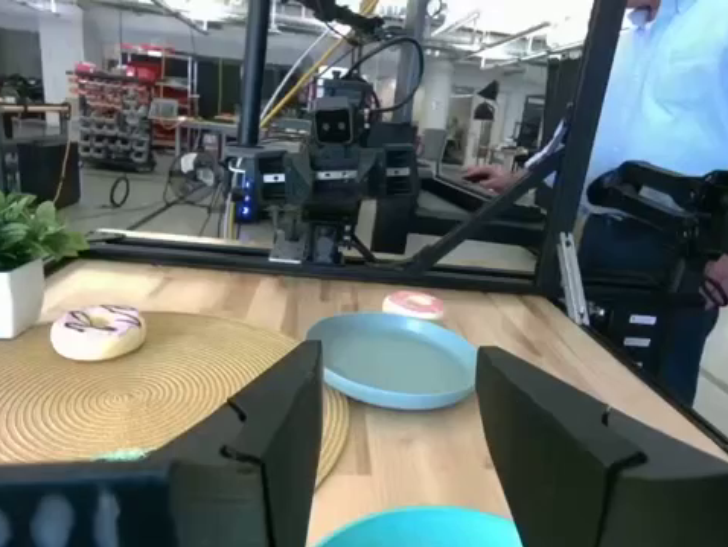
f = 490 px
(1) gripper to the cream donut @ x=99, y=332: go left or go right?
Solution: Left.
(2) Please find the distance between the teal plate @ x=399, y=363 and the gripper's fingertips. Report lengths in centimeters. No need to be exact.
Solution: 39 centimeters.
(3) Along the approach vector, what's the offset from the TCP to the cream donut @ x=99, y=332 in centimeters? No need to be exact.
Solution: 30 centimeters.
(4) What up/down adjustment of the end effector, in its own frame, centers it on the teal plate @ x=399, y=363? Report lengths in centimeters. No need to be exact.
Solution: Down 19 centimeters.
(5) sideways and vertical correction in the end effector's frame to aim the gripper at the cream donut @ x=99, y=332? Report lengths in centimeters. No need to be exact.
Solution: Left 24 centimeters, down 14 centimeters.
